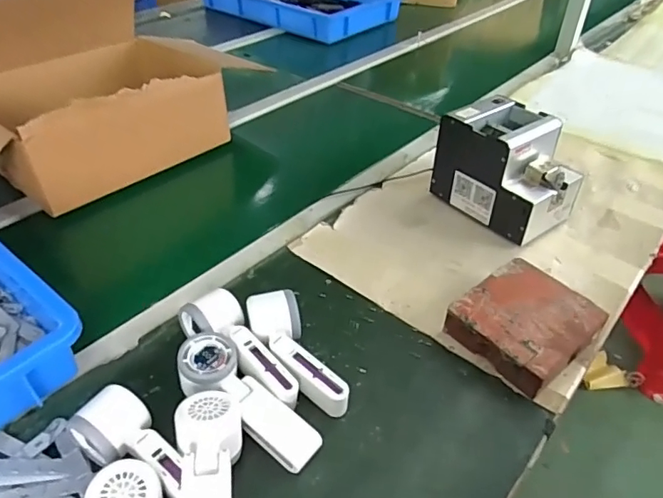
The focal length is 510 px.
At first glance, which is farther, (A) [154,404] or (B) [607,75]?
(B) [607,75]

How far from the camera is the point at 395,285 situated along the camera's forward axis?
0.684 metres

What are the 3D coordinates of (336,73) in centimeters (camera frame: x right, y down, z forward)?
(1.2, -40.9, 119.8)

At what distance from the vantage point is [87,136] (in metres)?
0.743

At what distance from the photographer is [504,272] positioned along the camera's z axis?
63.7cm

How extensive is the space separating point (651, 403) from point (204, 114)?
4.487ft

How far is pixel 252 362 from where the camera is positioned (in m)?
0.536

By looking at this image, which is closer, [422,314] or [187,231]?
[422,314]

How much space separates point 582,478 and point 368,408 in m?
0.961

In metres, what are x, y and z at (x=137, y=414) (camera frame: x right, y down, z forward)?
(-0.183, 0.156, 0.484)

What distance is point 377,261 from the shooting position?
0.719 meters

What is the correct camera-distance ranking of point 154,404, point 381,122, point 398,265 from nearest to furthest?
point 154,404 → point 398,265 → point 381,122

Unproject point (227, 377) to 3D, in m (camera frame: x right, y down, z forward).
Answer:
(-0.108, 0.133, 0.532)

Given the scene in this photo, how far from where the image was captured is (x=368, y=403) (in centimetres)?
54.8

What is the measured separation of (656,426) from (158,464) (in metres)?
1.374

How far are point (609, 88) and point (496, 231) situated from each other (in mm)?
621

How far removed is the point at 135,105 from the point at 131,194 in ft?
0.517

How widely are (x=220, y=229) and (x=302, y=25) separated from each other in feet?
2.431

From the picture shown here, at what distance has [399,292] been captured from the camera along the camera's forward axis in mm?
673

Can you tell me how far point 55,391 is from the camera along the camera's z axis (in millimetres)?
518

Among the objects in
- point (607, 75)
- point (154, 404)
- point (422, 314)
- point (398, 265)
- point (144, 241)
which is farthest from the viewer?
point (607, 75)

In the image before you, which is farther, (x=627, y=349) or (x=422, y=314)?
(x=627, y=349)

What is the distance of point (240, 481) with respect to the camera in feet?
1.570
